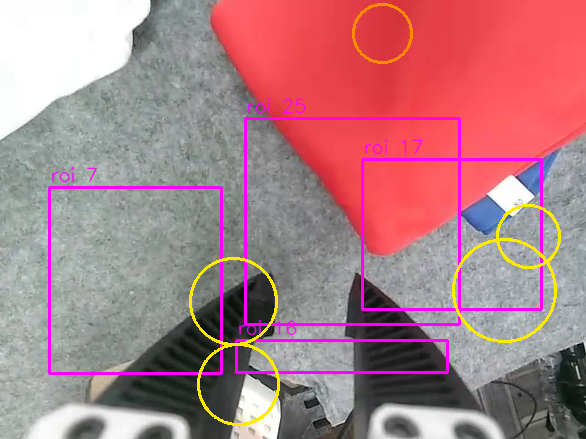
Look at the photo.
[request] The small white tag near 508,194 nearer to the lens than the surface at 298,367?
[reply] yes
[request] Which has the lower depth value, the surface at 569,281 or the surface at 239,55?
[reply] surface at 239,55
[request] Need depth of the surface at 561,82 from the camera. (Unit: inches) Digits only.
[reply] 7.2
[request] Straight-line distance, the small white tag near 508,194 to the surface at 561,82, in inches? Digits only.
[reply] 2.1
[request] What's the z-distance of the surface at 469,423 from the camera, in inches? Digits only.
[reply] 2.9
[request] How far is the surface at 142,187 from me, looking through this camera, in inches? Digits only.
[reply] 9.0
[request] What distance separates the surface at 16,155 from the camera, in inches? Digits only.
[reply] 8.7
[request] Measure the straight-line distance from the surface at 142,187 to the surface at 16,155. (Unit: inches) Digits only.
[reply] 2.6
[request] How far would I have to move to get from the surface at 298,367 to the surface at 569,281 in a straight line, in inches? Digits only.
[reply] 7.0
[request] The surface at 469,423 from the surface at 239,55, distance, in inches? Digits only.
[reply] 7.0
